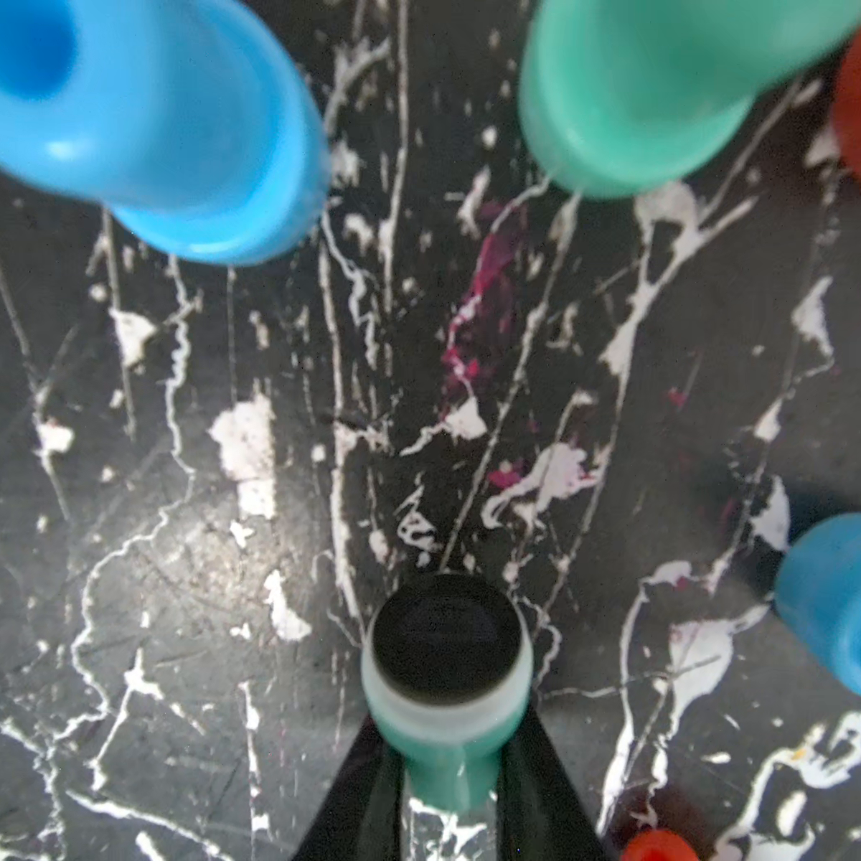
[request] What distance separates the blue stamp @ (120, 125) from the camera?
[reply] 0.034 metres
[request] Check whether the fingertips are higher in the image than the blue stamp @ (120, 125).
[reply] no
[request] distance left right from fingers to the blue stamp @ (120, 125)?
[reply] 0.024 metres to the left
